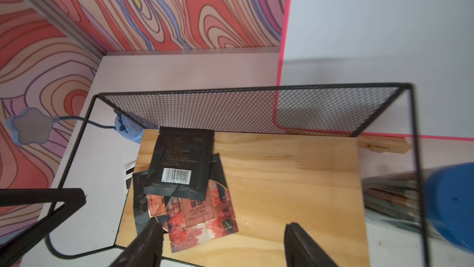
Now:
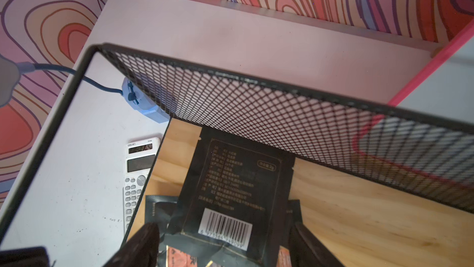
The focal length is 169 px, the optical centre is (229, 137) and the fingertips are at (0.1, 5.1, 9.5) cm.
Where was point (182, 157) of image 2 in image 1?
[151, 149]
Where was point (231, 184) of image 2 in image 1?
[178, 153]
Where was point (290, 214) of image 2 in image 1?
[214, 162]
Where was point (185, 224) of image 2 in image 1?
[154, 179]
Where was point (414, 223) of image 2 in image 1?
[277, 148]
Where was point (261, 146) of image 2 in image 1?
[194, 130]
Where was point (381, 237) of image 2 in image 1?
[263, 160]
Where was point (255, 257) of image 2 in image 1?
[194, 187]
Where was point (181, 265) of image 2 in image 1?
[156, 206]
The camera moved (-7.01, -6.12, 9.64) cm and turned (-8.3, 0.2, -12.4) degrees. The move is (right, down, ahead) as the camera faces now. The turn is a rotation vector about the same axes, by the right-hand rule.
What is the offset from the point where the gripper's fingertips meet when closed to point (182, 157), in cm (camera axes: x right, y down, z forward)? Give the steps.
In image 1: (151, 149)
Lens distortion: small
With the camera's turn undone = (151, 149) rotated by (8.3, -0.2, 12.4) degrees = (152, 107)
Parallax in y = 107 - 157 = -50 px
Pixels from centre = 107 - 137 = -30 px
Depth = (focal length × move down - pixels from centre × move ahead) / parallax = (169 × (-6.12) - (-30) × 9.64) / (-50) = (-1034.28 - (-289.2)) / (-50) = -745.08 / (-50) = 14.9 cm
Right of the camera ≈ -4.1 cm
Down from the camera ≈ 1.6 cm
From the fingertips = (right, down, depth) - fingertips = (-4.1, 1.6, 14.9) - (0.1, 5.1, 9.5) = (-4.2, -3.5, 5.4) cm
Would closing now pinch that exact spot? no
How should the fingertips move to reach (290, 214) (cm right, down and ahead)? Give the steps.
In image 1: (214, 162)
Lens distortion: small
With the camera's turn undone = (214, 162) rotated by (8.3, -0.2, 12.4) degrees = (211, 134)
Parallax in y = 134 - 214 = -80 px
Pixels from centre = 134 - 137 = -3 px
Depth = (focal length × move down - pixels from centre × move ahead) / parallax = (169 × (-6.12) - (-3) × 9.64) / (-80) = (-1034.28 - (-28.92)) / (-80) = -1005.36 / (-80) = 12.6 cm
Right of the camera ≈ 4.6 cm
Down from the camera ≈ 5.3 cm
From the fingertips = (right, down, depth) - fingertips = (4.6, 5.3, 12.6) - (0.1, 5.1, 9.5) = (4.5, 0.2, 3.1) cm
Would closing now pinch that exact spot? no
